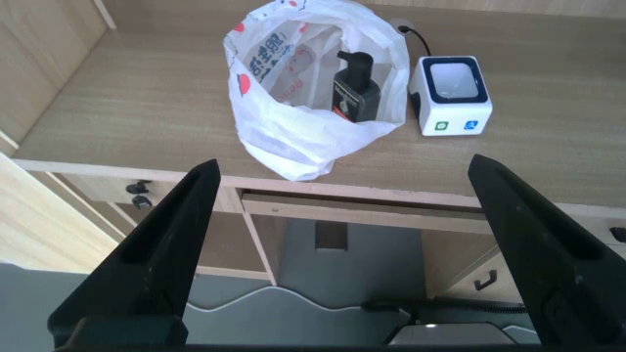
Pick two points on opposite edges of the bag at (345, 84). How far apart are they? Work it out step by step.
True size ≈ 26.4 cm
Edges: (230, 96), (408, 78)
Size in pixels = √((408 − 230)² + (96 − 78)²) = 179 px
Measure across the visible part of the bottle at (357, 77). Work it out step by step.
True size ≈ 8.8 cm
Edges: (354, 121), (359, 52)
Size in pixels = √((359 − 354)² + (121 − 52)²) = 69 px
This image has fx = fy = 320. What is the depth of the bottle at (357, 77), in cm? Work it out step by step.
Depth = focal length × true size / size in pixels = 320 × 8.8 / 69 = 40.8 cm
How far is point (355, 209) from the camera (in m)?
0.541
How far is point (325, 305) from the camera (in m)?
1.033
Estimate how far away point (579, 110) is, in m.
0.540
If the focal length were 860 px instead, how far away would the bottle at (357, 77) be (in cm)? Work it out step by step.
Depth = focal length × true size / size in pixels = 860 × 8.8 / 69 = 109.7 cm
